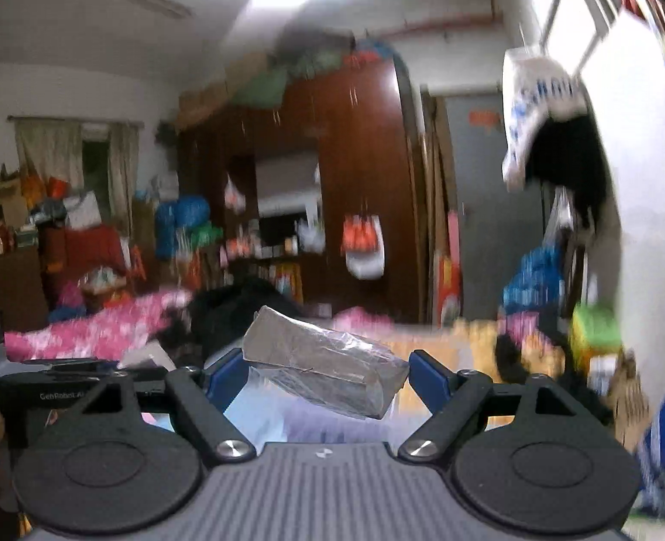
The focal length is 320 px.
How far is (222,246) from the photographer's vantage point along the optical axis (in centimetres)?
324.9

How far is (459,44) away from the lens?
2.356m

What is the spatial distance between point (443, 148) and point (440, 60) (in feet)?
3.123

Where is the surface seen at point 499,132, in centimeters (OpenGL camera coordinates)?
(138.0, 115.1, -222.3)

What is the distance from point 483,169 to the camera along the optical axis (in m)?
2.348

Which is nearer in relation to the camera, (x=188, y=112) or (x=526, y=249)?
(x=526, y=249)

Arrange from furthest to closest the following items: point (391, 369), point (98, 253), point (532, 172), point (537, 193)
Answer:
1. point (98, 253)
2. point (537, 193)
3. point (532, 172)
4. point (391, 369)

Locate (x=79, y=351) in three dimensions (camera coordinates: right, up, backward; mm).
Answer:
(-1150, -358, -1091)

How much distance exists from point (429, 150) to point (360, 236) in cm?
100.9

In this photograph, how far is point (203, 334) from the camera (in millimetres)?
1301

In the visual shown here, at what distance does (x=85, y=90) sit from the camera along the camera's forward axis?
2475mm

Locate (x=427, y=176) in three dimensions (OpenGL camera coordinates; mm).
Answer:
(817, 810, -2597)

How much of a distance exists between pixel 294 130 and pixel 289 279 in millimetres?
1355

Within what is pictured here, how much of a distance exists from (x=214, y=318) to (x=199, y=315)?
11.6cm

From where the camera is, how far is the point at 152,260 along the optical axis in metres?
3.254

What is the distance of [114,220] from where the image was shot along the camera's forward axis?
3049mm

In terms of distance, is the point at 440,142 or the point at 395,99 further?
the point at 440,142

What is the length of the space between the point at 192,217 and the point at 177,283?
2.350ft

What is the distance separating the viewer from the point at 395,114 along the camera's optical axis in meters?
2.295

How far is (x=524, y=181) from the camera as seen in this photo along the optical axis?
41.27 inches

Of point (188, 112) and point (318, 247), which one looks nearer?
point (318, 247)

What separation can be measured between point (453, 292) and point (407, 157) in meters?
1.151

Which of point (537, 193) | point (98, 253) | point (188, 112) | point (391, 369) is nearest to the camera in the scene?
point (391, 369)
